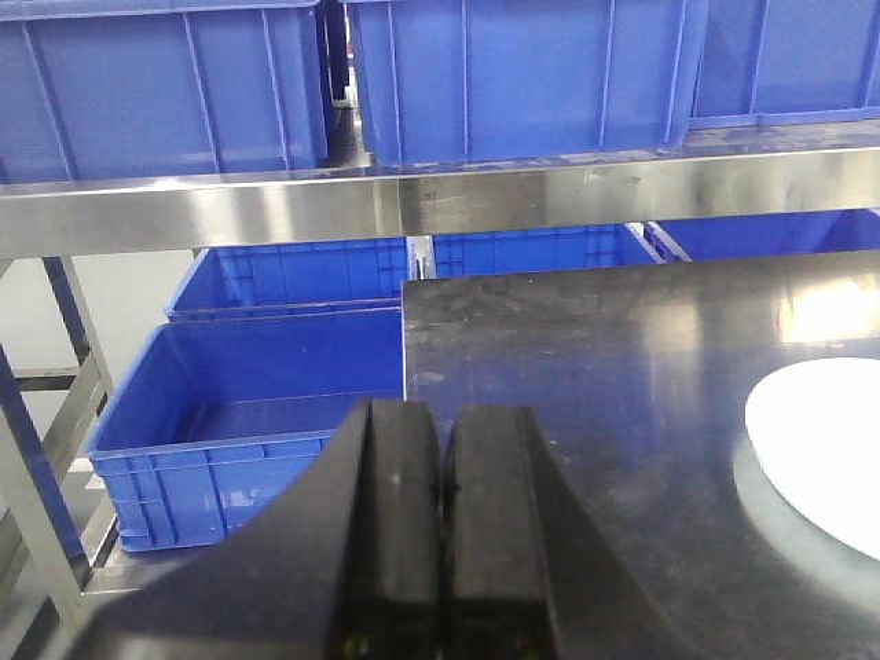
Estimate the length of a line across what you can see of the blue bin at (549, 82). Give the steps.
True span: about 31.7 cm
Opposite edges: (358, 82), (695, 82)
Span in the image = 695 - 358 = 337 px
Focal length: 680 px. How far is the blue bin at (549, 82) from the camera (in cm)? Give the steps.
Depth = focal length * true span / span in the image = 680 * 31.7 / 337 = 64.0 cm
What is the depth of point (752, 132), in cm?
70.5
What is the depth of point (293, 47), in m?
0.60
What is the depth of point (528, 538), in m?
0.08
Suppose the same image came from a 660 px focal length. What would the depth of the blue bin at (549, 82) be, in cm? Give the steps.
Depth = focal length * true span / span in the image = 660 * 31.7 / 337 = 62.1 cm
